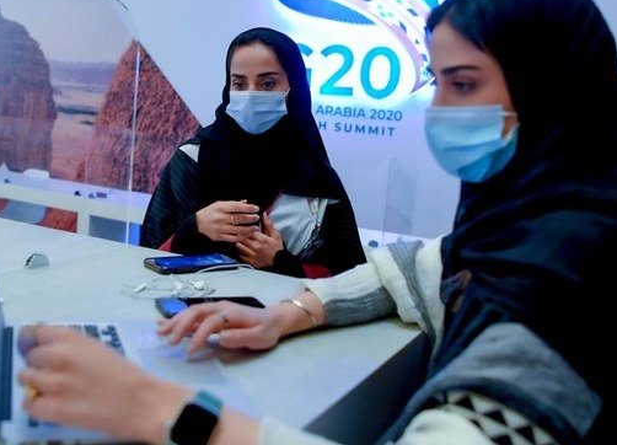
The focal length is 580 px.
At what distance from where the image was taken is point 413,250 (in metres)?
1.07

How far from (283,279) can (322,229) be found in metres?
0.52

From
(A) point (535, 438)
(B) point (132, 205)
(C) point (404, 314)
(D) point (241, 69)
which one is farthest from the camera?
(B) point (132, 205)

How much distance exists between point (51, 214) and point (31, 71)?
0.69 m

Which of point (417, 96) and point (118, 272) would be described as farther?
point (417, 96)

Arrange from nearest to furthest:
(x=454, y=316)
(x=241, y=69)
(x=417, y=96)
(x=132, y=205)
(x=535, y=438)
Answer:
(x=535, y=438) < (x=454, y=316) < (x=241, y=69) < (x=417, y=96) < (x=132, y=205)

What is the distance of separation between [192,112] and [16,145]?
0.84 m

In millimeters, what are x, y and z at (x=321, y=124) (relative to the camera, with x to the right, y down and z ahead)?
(61, -455, 2719)

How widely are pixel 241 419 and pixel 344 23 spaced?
234 centimetres

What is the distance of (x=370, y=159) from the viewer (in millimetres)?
2606

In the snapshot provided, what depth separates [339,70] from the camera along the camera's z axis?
2649mm

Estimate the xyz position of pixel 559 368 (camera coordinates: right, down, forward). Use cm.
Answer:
(25, 15, 57)

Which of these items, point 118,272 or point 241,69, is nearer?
point 118,272

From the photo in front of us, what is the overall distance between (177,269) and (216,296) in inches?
7.2

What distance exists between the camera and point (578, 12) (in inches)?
30.4

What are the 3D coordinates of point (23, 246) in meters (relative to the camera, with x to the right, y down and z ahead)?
(-0.63, 0.05, 1.31)

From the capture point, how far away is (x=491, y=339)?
60 cm

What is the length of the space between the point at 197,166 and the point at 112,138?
4.86 ft

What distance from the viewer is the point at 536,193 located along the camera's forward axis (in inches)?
28.5

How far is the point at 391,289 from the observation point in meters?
1.02

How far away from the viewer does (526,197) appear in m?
0.74

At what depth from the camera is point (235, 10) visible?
2913 mm

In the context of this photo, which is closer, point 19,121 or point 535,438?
point 535,438
